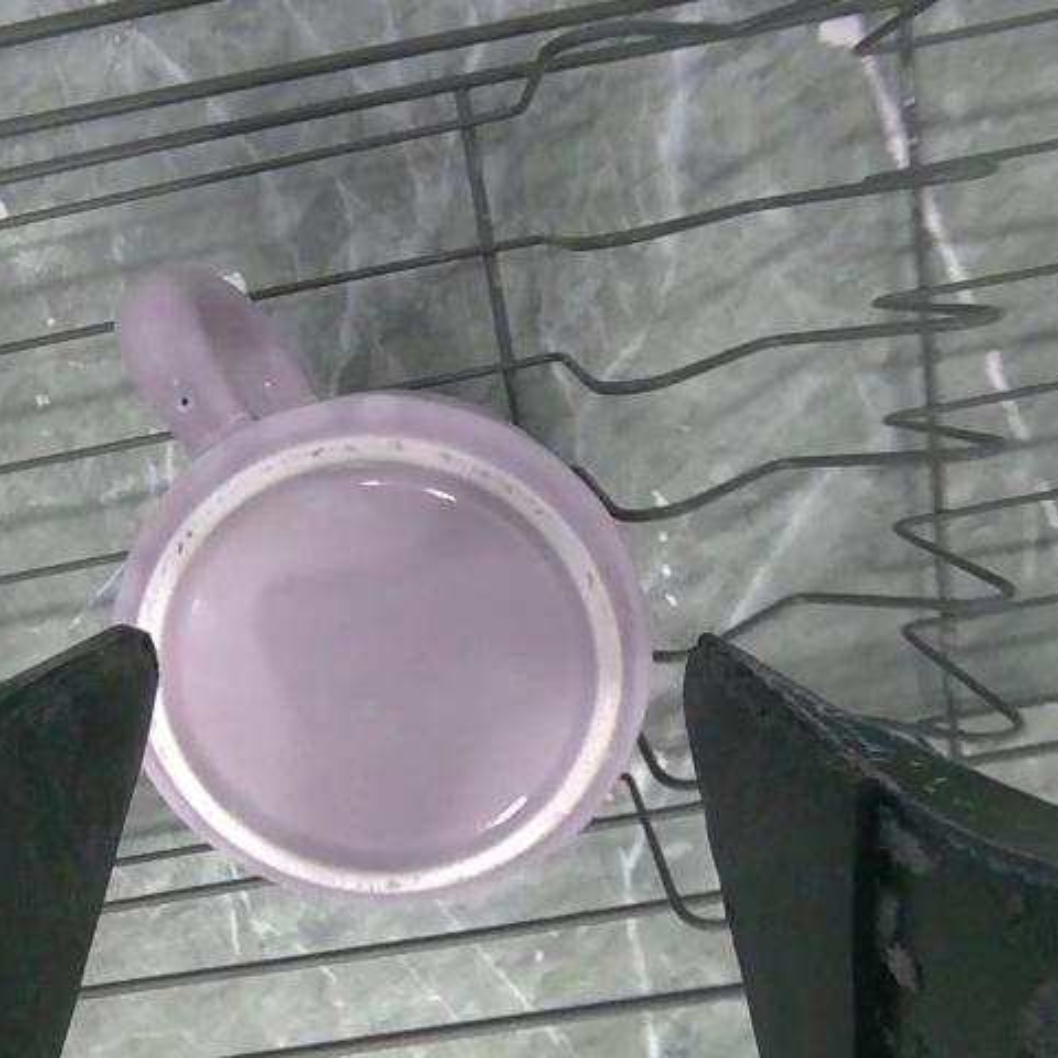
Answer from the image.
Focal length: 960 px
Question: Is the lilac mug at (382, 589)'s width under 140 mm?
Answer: Yes.

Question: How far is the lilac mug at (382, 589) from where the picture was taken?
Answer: Approximately 17.1 cm.

